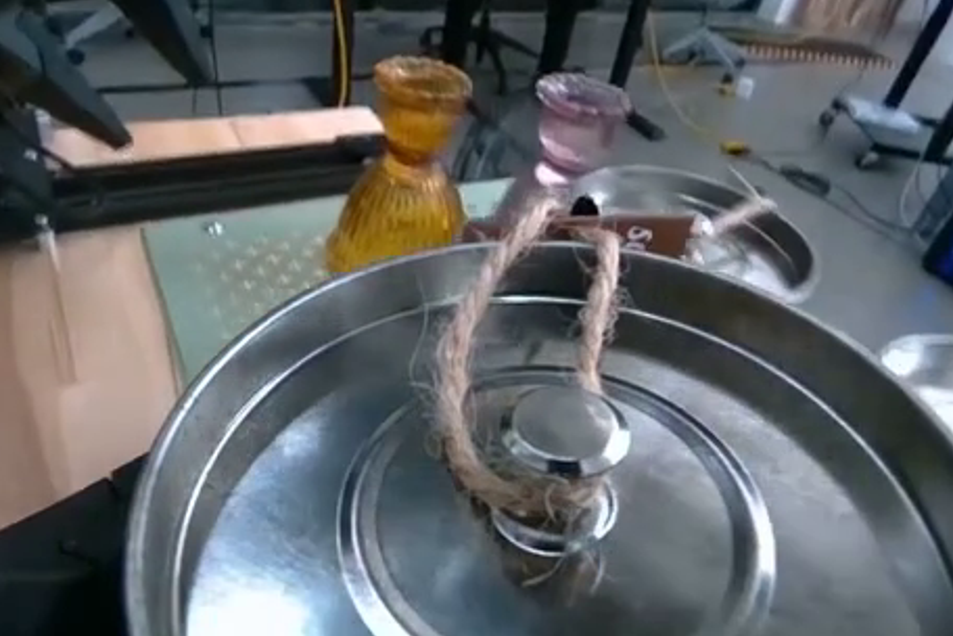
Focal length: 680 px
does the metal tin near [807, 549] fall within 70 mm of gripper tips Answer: Yes.
